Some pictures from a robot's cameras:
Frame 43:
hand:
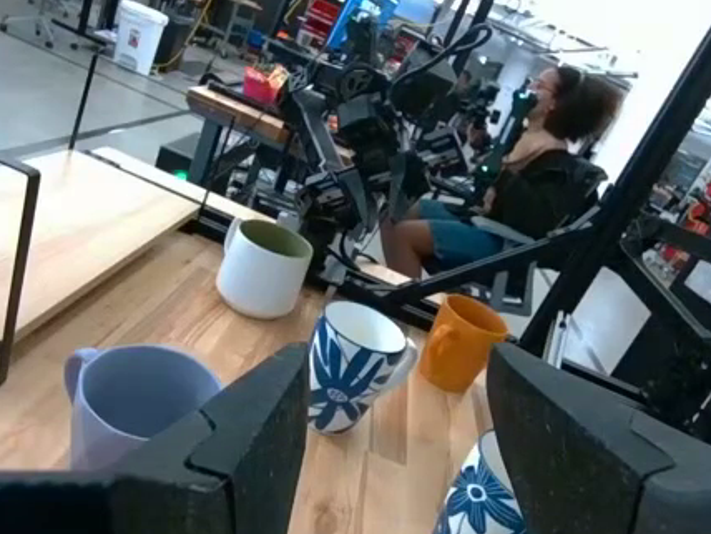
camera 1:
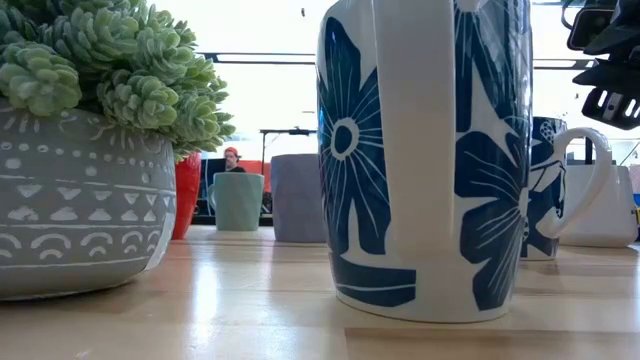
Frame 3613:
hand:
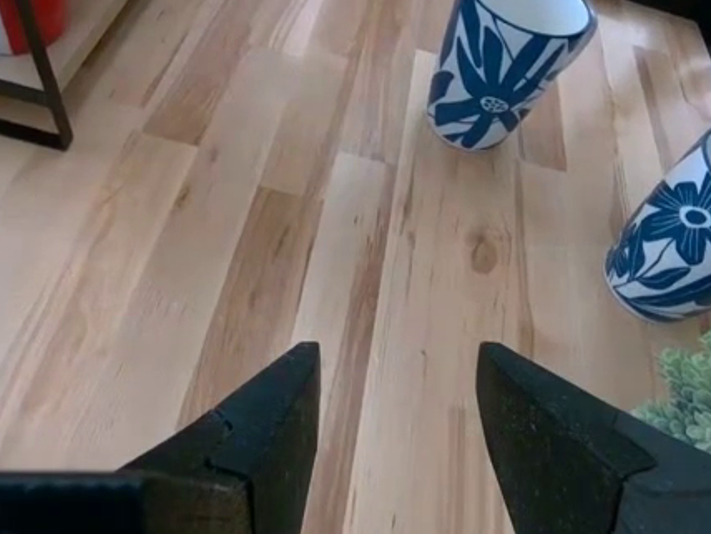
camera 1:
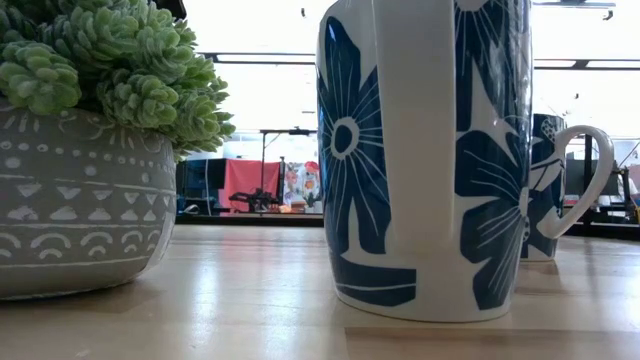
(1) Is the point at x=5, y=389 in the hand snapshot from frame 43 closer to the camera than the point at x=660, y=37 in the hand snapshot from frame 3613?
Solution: yes
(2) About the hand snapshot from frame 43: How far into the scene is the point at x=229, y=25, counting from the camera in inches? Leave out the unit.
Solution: 195.7
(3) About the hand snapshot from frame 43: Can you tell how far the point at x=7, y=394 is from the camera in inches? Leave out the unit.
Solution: 15.8
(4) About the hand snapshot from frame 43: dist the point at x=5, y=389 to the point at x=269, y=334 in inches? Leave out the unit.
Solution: 10.9
